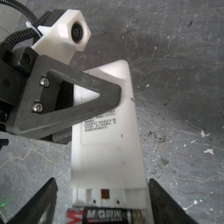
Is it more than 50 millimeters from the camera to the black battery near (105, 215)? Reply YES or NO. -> YES.
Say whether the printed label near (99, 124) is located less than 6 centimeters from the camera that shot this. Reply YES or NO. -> NO.
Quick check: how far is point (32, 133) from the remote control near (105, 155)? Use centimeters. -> Best guess: 5.7 centimeters.
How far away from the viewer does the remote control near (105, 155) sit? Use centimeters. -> The remote control near (105, 155) sits about 8.5 centimeters away.
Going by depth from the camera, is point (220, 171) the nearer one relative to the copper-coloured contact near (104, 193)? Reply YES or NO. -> NO.
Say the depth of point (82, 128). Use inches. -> About 3.8 inches from the camera.
